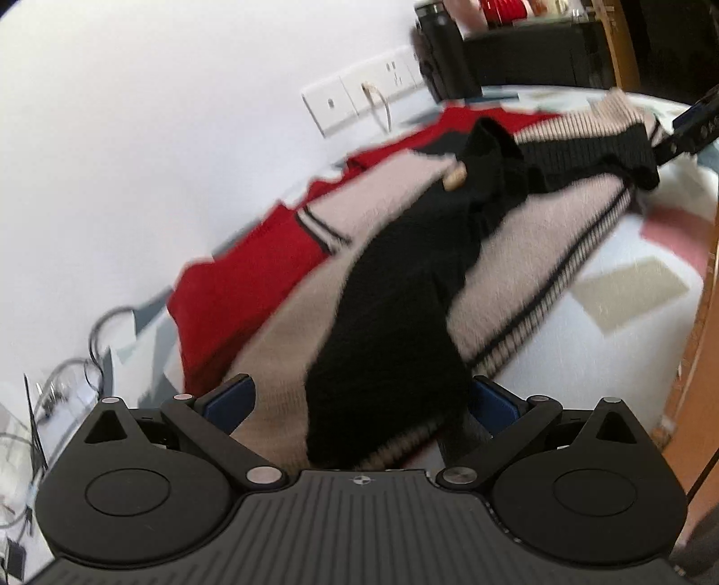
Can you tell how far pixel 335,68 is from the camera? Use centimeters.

54.2

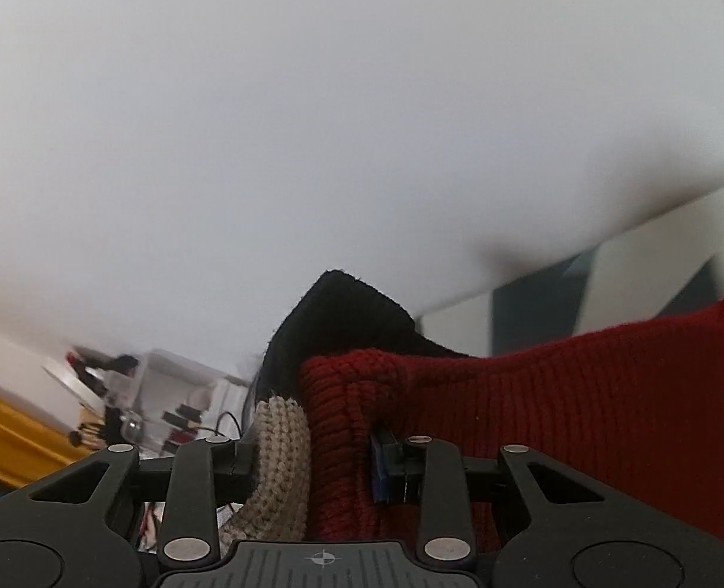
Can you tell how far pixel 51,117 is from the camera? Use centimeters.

25.6

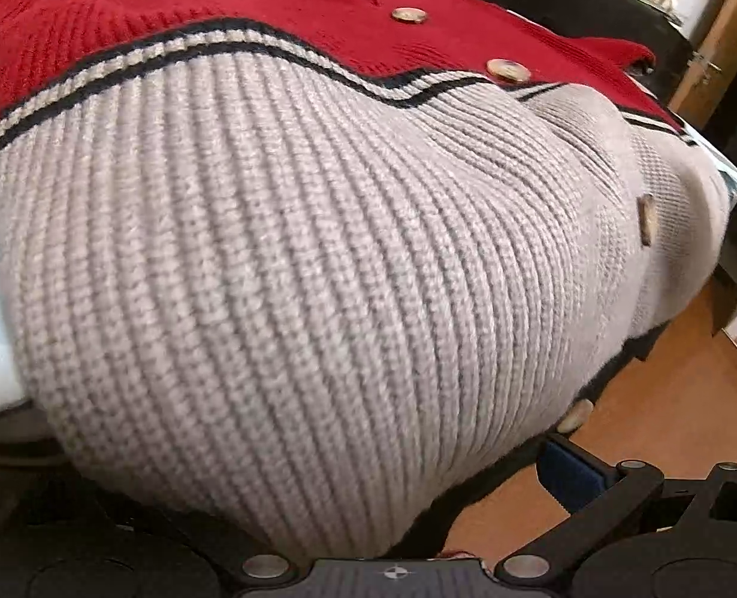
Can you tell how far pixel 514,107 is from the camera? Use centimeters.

13.7

